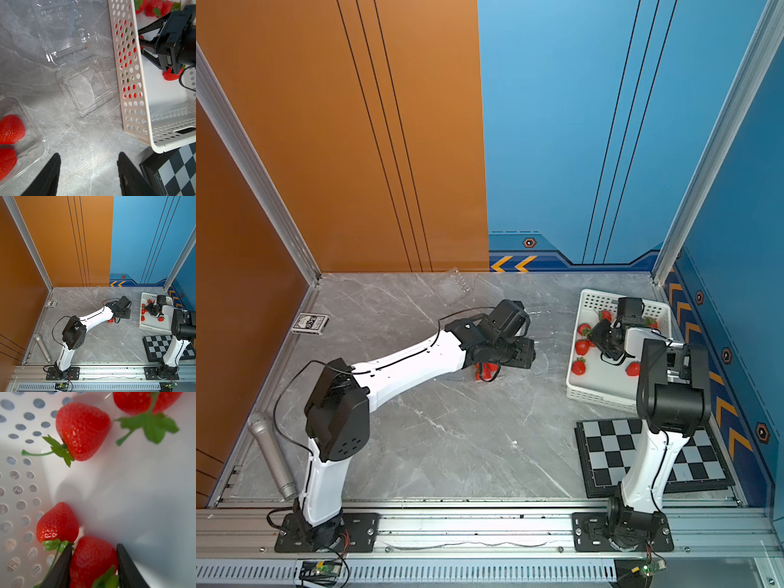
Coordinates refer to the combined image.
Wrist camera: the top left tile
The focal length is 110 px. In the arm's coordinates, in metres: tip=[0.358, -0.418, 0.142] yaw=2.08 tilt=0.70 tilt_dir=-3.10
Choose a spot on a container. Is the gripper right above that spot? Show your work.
Container: pixel (31, 135)
Where the gripper would land: (68, 133)
Offset right in the image: about -0.062 m
Offset up in the image: about 0.000 m
Image right, in the arm's axes = (cos(yaw), sin(yaw)) = (cos(2.08), sin(2.08)) = (-0.487, 0.873)
Image up, in the arm's axes = (-sin(yaw), cos(yaw)) = (-0.873, -0.487)
Move = offset right * image right + offset up * image up = -0.062 * (-0.487, 0.873) + 0.000 * (-0.873, -0.487) = (0.030, -0.054) m
New position = tip + move = (0.358, -0.418) + (0.030, -0.054) = (0.388, -0.472) m
Length of the move = sqrt(0.030^2 + (-0.054)^2) = 0.062 m
Lined up (within 0.02 m)? 0.062 >= 0.02, so no
